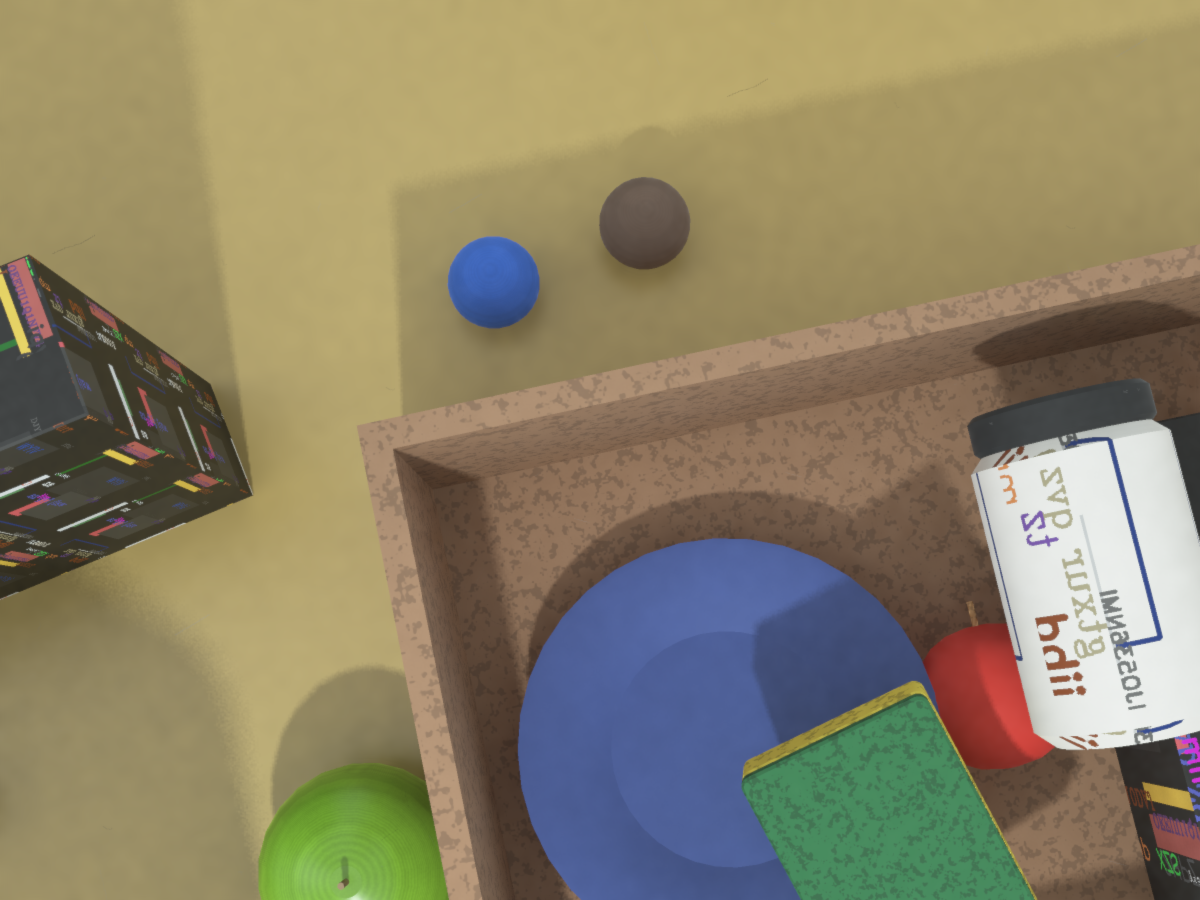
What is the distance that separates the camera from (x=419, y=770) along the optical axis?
603 millimetres

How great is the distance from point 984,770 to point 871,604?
93mm

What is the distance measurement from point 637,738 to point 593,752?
0.019m

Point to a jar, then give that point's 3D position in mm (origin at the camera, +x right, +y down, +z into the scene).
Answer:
(1094, 563), at (168, 38, 480)

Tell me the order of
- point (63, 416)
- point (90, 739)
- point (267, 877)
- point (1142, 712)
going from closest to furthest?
point (63, 416)
point (1142, 712)
point (267, 877)
point (90, 739)

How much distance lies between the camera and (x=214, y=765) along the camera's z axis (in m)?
0.604

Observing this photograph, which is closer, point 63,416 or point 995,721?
point 63,416

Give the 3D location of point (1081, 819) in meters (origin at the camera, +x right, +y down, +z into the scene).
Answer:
(0.202, 0.155, 0.596)

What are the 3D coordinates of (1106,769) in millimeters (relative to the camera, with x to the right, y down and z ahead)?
(214, 135, 599)

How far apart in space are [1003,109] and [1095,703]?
0.293 m

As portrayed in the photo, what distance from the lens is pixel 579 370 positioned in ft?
2.064

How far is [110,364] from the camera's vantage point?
0.472m

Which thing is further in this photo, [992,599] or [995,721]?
[992,599]

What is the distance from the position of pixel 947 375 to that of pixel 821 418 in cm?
5.7

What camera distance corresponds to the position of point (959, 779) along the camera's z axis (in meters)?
0.494

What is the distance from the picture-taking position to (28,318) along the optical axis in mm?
427

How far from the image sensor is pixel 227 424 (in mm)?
626

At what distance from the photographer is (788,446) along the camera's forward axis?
2.035 ft
